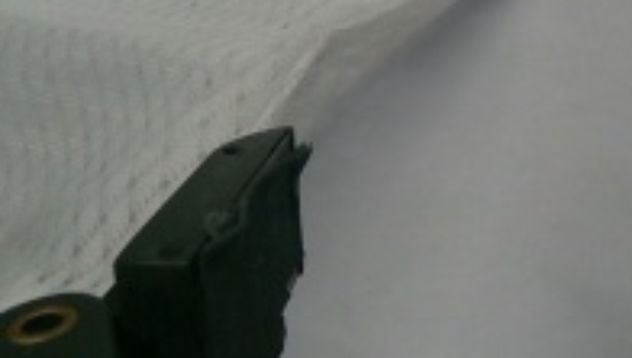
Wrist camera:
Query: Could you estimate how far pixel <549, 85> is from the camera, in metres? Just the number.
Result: 0.164
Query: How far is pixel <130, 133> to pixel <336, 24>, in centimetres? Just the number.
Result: 6.3
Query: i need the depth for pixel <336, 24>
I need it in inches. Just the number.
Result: 7.6
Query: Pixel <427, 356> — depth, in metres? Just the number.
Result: 0.149
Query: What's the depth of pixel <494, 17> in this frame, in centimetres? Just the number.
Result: 17.8
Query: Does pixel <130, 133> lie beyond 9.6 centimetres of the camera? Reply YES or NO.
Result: YES
